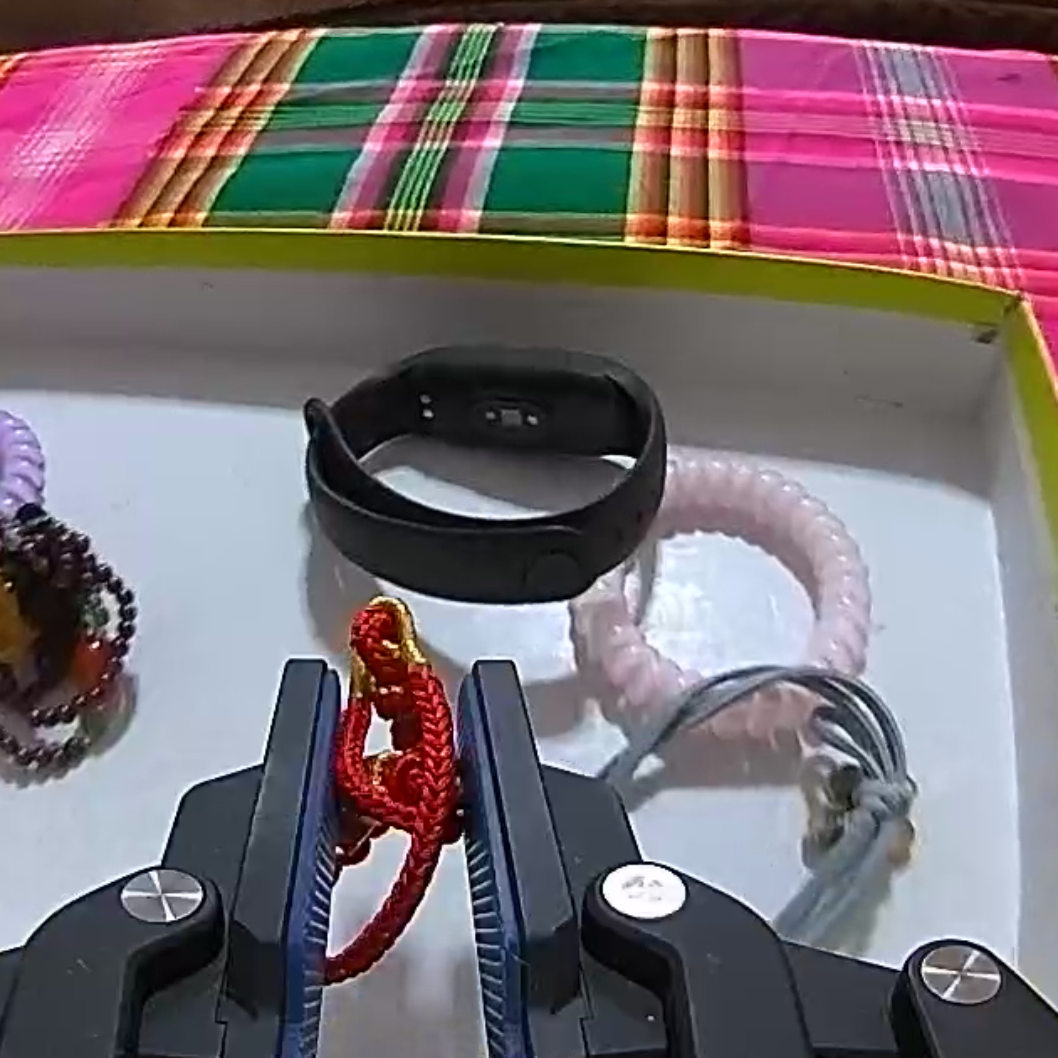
width of the black wristband in scene = 60 millimeters.
the white green-rimmed tray vs the black wristband farther = The white green-rimmed tray.
point-to-point distance the white green-rimmed tray near 167,365–the black wristband near 457,395 = 76 millimeters.
